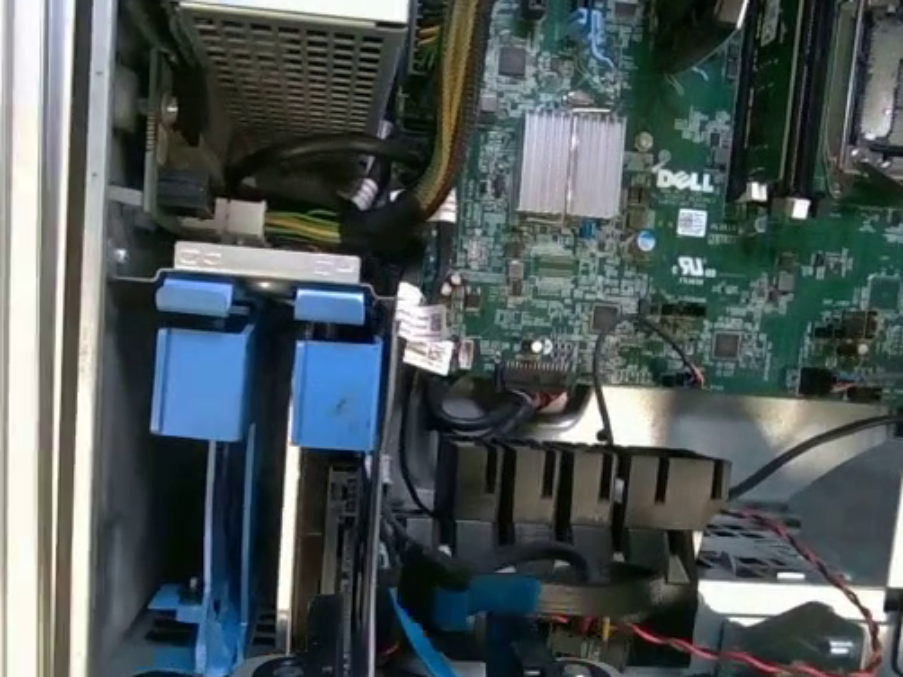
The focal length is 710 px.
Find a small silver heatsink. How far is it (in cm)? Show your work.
Pixel: (571, 161)
Endpoints: (567, 215), (576, 111)
Size in the image = sqrt((576 - 567)^2 + (215 - 111)^2) = 104 px
True size: about 4.4 cm
Distance from the camera = focal length * true size / size in the image = 710 * 4.4 / 104 = 30.0 cm
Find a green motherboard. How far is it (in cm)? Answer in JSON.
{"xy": [688, 231], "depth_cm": 31.6}
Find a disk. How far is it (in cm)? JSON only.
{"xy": [339, 393], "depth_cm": 17.5}
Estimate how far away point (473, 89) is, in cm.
22.8
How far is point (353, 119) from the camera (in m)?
0.228
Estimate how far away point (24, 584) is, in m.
0.332
